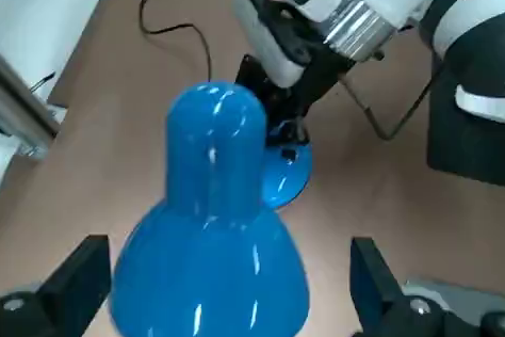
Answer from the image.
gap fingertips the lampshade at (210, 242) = 1.4 cm
